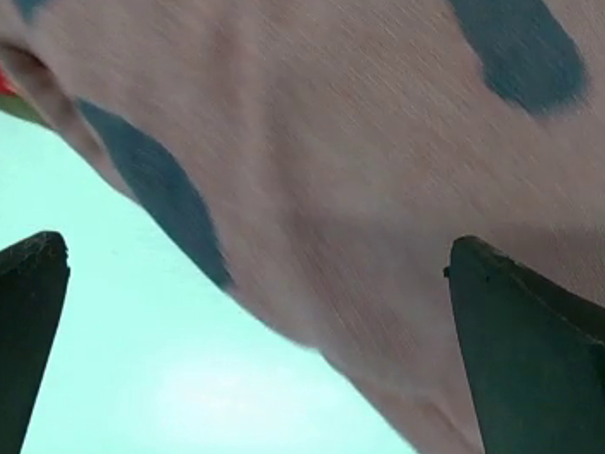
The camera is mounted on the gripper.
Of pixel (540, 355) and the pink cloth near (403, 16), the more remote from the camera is the pink cloth near (403, 16).
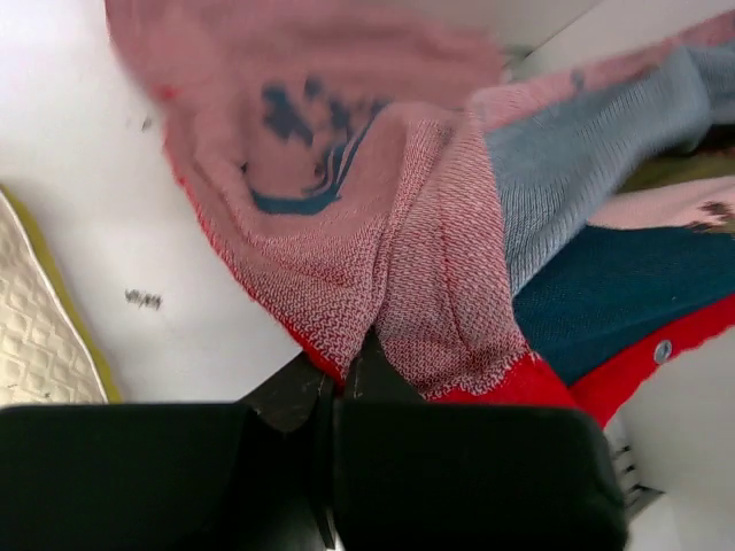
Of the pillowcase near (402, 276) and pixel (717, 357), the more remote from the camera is pixel (717, 357).
